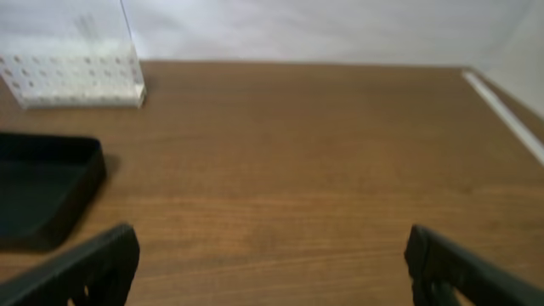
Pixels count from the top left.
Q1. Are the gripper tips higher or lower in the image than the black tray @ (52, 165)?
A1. Lower.

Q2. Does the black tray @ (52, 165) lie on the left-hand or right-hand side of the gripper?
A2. left

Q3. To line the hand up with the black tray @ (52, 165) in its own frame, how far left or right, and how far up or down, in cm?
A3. Left by 27.7 centimeters, down by 10.0 centimeters.

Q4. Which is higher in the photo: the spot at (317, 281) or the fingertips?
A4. The fingertips.

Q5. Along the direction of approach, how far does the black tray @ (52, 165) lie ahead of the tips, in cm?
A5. About 21.9 centimeters.

